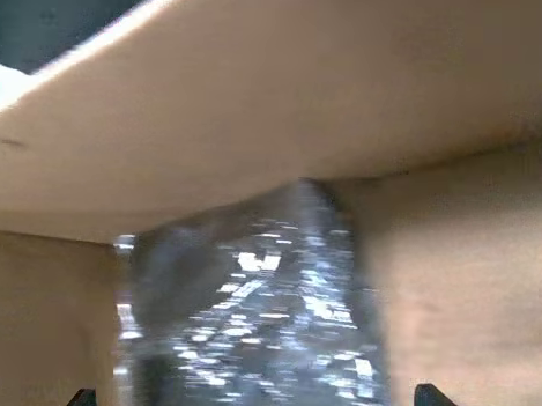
> the depth at the spot at 481,265?
Approximately 20.3 centimetres.
> What's the camera depth reading for the spot at 193,241?
Estimated at 28.3 centimetres.
> What's the length of the vector from the spot at 481,265 to the spot at 193,241?
I'd say 16.2 centimetres.
> Does the spot at 89,246 fall at a range of less than 70 centimetres from the camera?
Yes.
> Now find how far the spot at 47,128 is from the spot at 51,339.
Roughly 16.7 centimetres.
